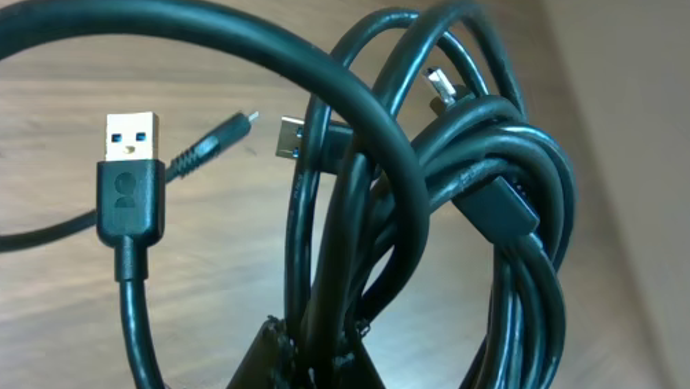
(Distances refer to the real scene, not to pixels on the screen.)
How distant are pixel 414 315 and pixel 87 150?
331 millimetres

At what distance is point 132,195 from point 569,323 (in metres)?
0.663

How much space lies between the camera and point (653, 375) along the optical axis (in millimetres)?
752

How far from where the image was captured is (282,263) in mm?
373

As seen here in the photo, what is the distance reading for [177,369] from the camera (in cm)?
30.1

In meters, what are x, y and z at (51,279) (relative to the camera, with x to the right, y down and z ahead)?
(-0.184, 0.054, 0.266)

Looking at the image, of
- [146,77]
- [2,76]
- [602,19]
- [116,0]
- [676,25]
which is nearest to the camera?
[116,0]

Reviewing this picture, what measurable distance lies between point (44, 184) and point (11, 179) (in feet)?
0.061

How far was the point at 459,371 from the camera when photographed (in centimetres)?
47.6

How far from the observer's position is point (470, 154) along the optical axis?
10.2cm

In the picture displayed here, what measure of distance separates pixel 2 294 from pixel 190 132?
16.8 centimetres

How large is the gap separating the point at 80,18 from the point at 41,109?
0.914ft

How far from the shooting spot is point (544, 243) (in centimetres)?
13.0

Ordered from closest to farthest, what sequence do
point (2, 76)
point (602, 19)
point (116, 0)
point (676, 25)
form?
1. point (116, 0)
2. point (2, 76)
3. point (676, 25)
4. point (602, 19)

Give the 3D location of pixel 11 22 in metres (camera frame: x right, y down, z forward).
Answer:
(-0.051, -0.026, 0.063)

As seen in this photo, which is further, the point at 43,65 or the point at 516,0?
the point at 516,0

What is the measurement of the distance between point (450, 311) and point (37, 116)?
41.9 centimetres

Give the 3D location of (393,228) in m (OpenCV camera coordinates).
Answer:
(0.010, 0.007, 0.092)

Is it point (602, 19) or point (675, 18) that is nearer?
point (675, 18)

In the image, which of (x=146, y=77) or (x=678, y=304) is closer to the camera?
(x=146, y=77)

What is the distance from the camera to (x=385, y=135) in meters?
0.076

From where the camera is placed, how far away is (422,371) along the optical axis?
443mm

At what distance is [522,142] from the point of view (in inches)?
4.34
